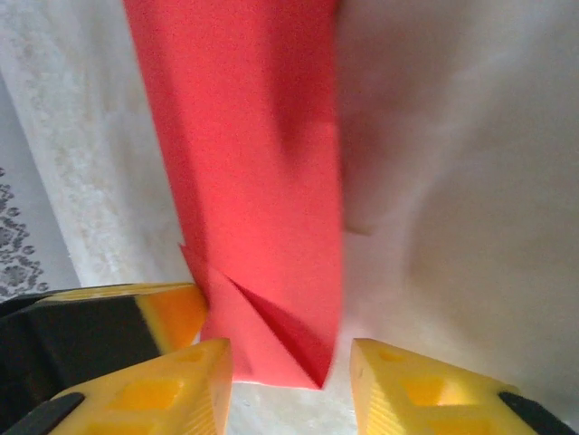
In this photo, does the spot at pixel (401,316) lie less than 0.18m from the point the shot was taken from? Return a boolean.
True
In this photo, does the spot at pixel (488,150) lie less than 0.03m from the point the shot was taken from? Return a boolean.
False
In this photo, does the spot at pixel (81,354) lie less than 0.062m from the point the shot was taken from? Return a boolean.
False
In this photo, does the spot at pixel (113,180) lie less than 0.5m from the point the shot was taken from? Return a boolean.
True
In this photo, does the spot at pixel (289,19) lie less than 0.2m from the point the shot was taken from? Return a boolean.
True
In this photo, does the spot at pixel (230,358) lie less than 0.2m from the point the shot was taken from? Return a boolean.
True
